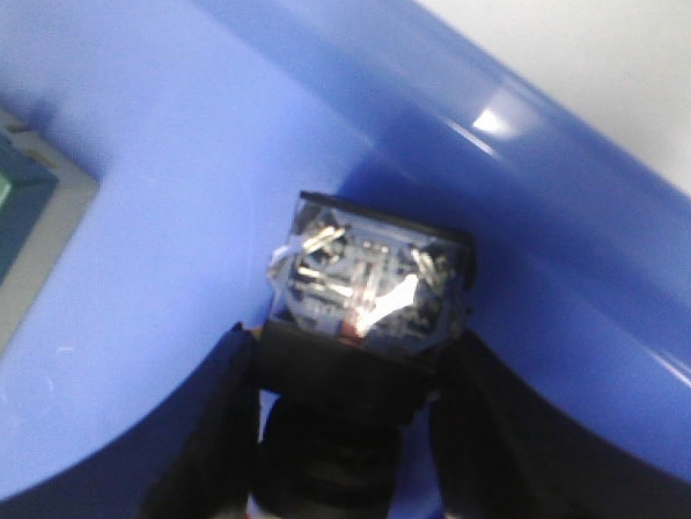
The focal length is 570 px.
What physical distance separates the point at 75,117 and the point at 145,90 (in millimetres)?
21

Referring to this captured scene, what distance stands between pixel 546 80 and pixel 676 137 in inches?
1.16

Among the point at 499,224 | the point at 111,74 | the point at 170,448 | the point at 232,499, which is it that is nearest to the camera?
the point at 170,448

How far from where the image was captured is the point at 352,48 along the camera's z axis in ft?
0.333

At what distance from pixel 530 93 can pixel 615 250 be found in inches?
1.20

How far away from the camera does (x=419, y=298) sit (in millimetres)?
106

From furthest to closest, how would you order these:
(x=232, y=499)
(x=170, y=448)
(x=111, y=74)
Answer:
1. (x=111, y=74)
2. (x=232, y=499)
3. (x=170, y=448)

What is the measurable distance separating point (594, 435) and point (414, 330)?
0.118 ft

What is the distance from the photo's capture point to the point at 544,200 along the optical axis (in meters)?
0.099

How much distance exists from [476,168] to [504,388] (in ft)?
0.130

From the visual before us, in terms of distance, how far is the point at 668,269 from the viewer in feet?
0.312

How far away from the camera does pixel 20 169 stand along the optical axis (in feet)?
0.402

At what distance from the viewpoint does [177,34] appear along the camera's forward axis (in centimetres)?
13.8

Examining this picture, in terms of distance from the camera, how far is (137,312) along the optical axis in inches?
5.90

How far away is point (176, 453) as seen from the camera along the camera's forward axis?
0.241 feet

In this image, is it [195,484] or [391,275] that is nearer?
[195,484]

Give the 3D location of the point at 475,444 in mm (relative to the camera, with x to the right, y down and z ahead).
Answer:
(21, 29, 92)

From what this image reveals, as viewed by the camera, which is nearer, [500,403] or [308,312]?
[500,403]

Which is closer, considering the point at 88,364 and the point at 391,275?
the point at 391,275

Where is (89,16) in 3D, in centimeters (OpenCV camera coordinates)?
(-6.4, -6.1, 14.2)

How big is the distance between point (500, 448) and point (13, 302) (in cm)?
12.7

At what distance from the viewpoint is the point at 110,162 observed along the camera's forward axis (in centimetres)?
14.6

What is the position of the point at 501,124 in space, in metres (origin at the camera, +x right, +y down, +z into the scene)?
(0.027, -0.023, 0.097)
